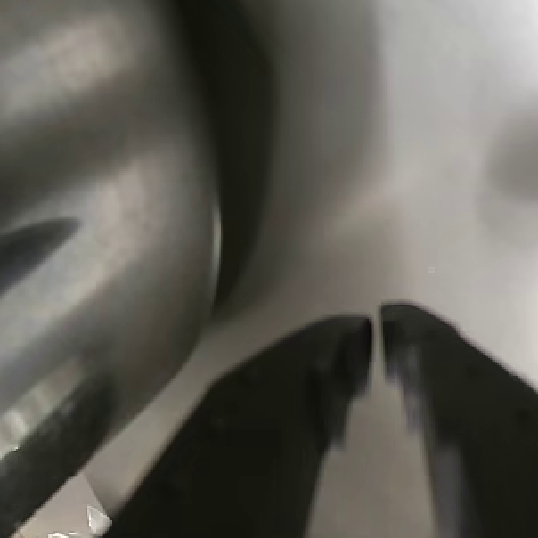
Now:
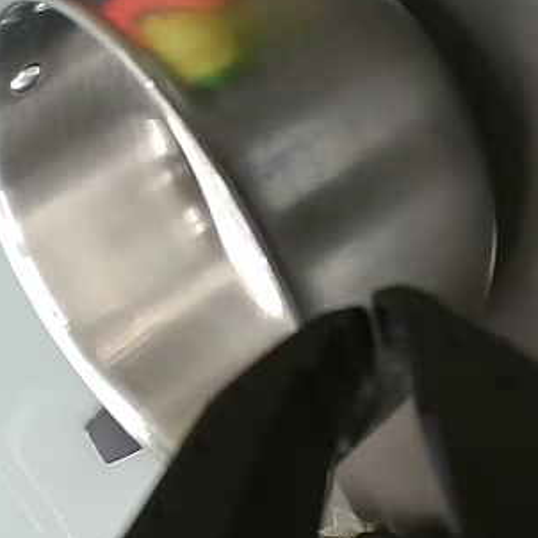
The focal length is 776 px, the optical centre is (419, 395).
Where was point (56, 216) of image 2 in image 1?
out of view
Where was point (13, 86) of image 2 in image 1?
out of view
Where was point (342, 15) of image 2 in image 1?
out of view
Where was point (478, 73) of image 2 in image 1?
[224, 5]
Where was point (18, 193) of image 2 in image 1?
out of view
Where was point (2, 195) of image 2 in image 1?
out of view
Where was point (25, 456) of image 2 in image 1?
out of view
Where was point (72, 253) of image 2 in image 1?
out of view
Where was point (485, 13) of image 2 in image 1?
out of view
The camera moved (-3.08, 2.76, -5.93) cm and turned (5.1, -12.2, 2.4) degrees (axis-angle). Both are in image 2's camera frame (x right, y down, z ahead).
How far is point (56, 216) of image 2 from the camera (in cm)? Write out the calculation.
Match in image 1: out of view, so can't triangulate
Estimated depth: about 30.8 cm
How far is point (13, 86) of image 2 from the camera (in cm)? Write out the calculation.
Match in image 1: out of view, so can't triangulate
Estimated depth: about 25.1 cm
